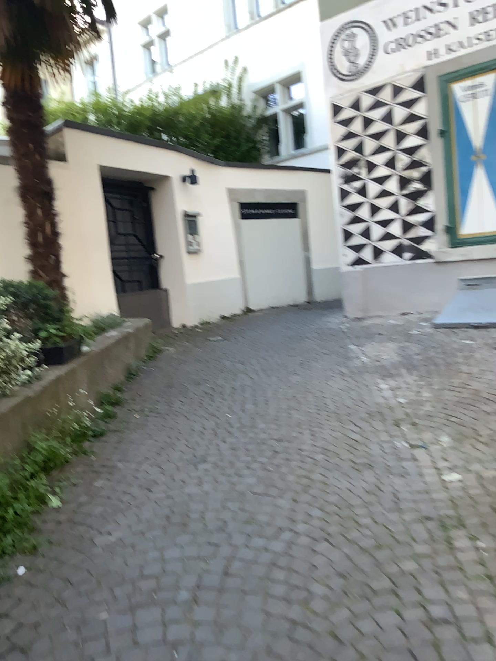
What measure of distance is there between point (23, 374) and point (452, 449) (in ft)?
8.00

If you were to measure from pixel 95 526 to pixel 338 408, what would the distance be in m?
1.89

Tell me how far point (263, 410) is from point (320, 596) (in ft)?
6.44

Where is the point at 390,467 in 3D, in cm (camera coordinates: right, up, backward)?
(72, -72, -277)

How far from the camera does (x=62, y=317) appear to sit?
395 cm

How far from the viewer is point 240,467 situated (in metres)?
2.86

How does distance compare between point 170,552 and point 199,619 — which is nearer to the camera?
point 199,619

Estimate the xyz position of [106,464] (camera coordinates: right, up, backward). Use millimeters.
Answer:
(-766, -769, -3000)

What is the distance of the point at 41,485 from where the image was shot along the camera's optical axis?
2.62 metres

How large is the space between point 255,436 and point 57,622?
5.48 feet

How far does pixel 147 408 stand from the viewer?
4020 mm

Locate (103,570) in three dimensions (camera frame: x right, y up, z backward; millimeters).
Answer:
(-532, -918, -2047)

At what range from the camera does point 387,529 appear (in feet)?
7.27

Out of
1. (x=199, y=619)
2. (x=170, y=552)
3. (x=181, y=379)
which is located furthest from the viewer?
(x=181, y=379)

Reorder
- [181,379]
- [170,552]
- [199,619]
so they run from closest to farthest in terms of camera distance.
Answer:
[199,619] → [170,552] → [181,379]

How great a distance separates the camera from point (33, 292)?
3.92 meters

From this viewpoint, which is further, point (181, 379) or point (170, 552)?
point (181, 379)

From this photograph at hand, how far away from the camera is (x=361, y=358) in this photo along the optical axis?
5.00 metres

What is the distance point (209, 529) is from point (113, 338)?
2.88m

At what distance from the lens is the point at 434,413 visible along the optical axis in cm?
347

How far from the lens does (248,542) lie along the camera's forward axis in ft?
7.11

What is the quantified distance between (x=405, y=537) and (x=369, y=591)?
14.7 inches
